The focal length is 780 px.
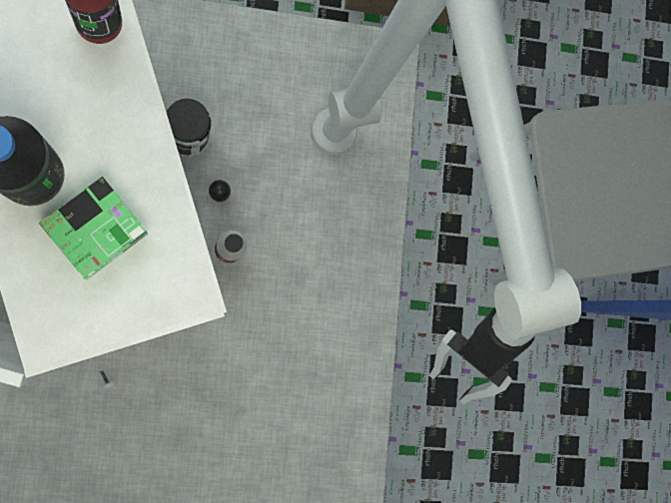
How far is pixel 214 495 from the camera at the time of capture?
1381mm

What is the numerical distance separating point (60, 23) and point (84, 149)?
0.139 meters

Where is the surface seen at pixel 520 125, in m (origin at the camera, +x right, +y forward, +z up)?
(0.189, 0.799, 0.129)

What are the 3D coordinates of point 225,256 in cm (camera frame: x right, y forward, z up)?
(-18.4, 129.9, -0.9)

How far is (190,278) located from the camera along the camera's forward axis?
84.8cm

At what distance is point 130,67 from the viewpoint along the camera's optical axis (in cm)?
85.1

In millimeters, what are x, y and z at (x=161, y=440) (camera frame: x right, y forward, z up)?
(-306, 1370, -332)

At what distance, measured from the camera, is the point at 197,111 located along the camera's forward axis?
4.230 ft

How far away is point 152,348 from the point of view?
4.520ft

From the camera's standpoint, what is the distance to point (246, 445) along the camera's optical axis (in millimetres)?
1398

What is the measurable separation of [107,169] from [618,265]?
1518 mm

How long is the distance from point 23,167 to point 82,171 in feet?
0.451

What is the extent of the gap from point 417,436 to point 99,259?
67.16 inches

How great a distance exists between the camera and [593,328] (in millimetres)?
2476

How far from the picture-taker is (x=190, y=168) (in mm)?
1412

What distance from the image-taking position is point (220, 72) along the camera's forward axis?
1.434m

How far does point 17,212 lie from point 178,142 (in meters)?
0.505
